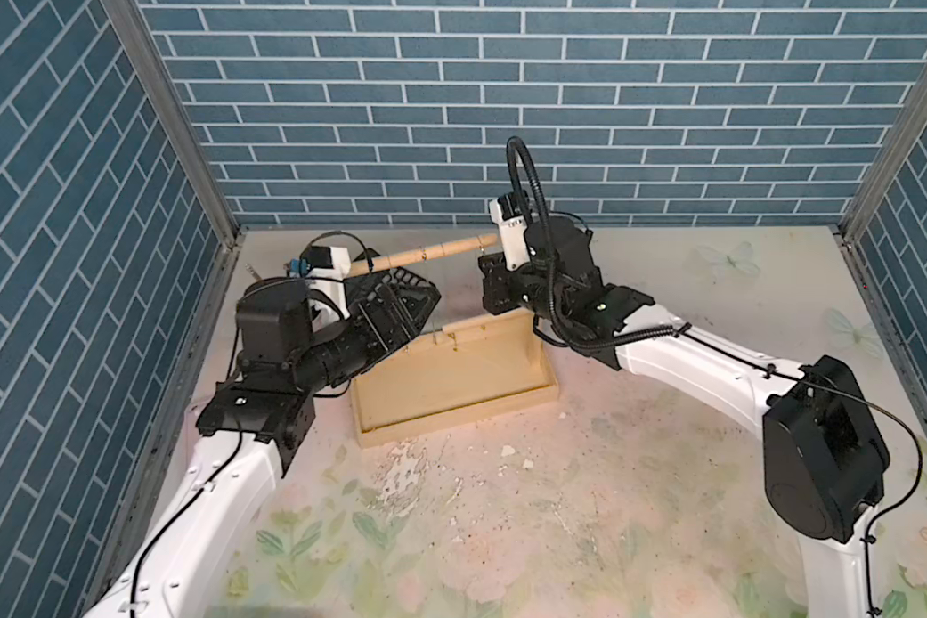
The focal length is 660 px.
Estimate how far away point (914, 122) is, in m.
1.078
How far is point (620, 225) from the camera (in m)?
1.258
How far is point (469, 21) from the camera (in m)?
0.952
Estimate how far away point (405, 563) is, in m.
0.853
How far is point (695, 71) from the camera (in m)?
1.016
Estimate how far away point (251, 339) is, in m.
0.593
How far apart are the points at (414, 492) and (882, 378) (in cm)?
75.1
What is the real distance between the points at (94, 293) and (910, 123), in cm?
125.5
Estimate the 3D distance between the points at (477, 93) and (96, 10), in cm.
53.7
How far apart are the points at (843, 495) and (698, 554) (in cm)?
37.8
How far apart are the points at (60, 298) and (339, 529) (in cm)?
45.6
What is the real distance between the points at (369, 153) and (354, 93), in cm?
11.8
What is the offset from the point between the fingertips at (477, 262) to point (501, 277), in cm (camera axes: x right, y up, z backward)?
3.5, -2.2, 9.5
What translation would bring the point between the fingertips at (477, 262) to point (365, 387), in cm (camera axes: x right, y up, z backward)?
-18.0, -18.9, -11.7
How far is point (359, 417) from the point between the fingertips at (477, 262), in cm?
29.3
